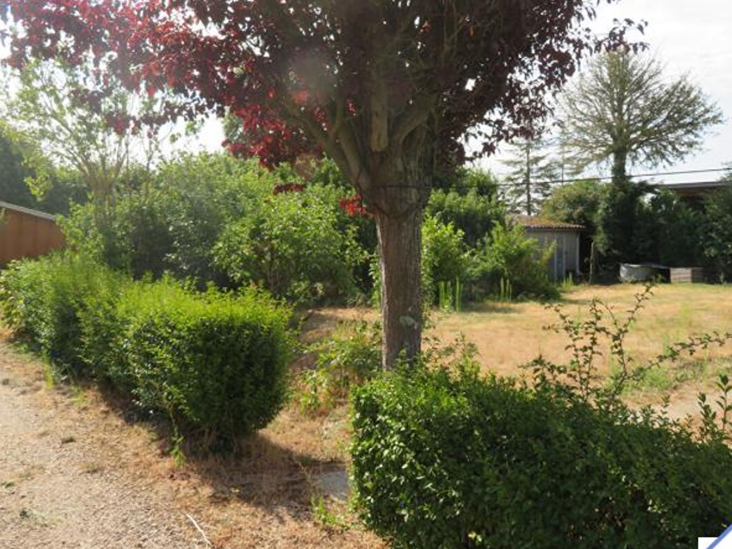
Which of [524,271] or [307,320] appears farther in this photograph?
[524,271]

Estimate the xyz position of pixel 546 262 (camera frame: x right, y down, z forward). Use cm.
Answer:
(524, -35, 1751)

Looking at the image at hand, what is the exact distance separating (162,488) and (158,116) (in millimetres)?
2567

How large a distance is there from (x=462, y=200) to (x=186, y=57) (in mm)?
16896

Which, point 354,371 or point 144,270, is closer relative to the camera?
point 354,371

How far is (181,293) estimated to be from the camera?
563 centimetres

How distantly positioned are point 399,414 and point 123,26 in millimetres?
2827

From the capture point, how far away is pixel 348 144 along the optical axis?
379 centimetres

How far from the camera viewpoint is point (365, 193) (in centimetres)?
384

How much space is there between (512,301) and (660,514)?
575 inches

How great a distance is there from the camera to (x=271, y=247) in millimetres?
9947

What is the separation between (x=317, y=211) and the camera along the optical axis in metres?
10.4

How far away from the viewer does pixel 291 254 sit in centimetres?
976

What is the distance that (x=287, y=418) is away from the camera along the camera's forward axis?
578 centimetres

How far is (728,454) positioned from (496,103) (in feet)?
8.31

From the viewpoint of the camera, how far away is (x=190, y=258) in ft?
36.0

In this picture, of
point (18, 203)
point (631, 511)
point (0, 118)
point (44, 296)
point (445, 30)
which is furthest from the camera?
point (18, 203)

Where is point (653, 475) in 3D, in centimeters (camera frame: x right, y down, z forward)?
(90, 63, 191)

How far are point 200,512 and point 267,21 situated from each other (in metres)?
3.06

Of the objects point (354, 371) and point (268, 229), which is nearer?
point (354, 371)

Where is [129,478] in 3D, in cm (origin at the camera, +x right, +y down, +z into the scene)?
(-175, 151, 459)

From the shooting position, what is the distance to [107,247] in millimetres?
11405

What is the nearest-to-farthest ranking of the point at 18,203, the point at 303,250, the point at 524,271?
the point at 303,250
the point at 524,271
the point at 18,203
